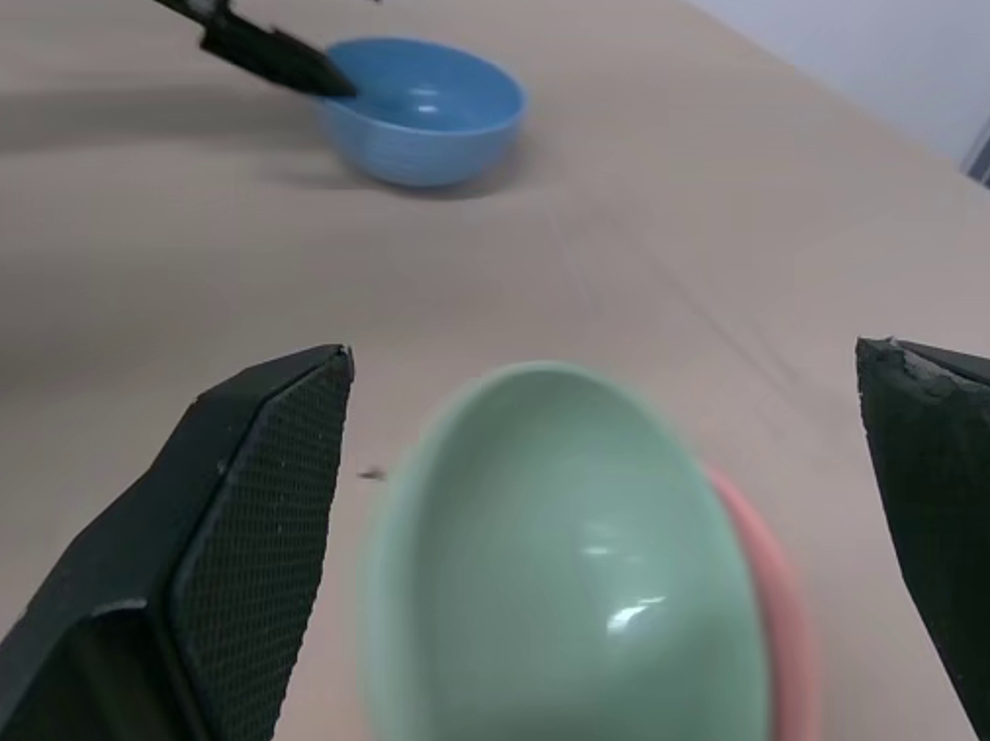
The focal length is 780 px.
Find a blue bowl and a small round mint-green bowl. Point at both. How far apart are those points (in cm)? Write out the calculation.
Blue bowl: pixel (462, 106), depth ≈ 50.3 cm
Small round mint-green bowl: pixel (580, 536), depth ≈ 24.4 cm
Offset in the image plane ≈ 20.4 cm
Depth offset = 50.3 - 24.4 = 25.9 cm
Distance = √(offset in the image plane² + depth offset²) = √(20.4² + 25.9²) = 33.0 cm
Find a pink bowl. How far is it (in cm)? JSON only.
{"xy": [793, 655], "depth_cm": 25.0}
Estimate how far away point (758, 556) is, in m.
0.270
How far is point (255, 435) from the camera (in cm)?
7.1
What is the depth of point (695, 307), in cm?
42.8
